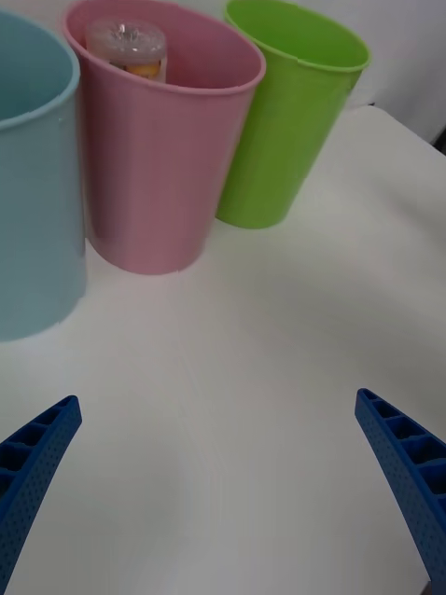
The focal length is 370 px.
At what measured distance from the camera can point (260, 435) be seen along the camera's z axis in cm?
35.2

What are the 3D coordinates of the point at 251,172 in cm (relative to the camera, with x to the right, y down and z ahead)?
(3.4, -14.9, 43.9)

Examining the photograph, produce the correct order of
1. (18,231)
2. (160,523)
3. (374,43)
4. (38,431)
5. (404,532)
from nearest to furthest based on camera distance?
(38,431) < (18,231) < (160,523) < (404,532) < (374,43)

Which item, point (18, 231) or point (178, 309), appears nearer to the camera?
point (18, 231)

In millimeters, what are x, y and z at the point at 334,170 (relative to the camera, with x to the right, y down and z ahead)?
(200, -228, 656)

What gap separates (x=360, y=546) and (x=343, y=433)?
0.316ft

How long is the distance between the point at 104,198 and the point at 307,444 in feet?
1.016

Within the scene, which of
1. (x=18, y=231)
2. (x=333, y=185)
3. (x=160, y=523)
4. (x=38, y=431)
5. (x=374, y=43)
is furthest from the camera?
(x=374, y=43)

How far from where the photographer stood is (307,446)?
35.6 cm

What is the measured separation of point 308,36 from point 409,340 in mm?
394

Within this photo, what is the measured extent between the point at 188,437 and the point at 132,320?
0.448 ft

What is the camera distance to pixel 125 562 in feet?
0.899

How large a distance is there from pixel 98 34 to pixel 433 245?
54.5 centimetres

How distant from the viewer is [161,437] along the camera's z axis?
33.1 cm

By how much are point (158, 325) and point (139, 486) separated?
159mm

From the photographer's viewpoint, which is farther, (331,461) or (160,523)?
(331,461)

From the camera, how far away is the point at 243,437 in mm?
347

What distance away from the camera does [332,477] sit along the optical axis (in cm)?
34.5

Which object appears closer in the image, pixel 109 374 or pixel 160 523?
pixel 160 523

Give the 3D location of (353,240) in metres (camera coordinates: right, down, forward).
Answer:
(0.197, -0.087, 0.555)

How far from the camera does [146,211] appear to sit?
349mm

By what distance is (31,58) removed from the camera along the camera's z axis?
10.57 inches

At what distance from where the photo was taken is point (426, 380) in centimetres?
43.0
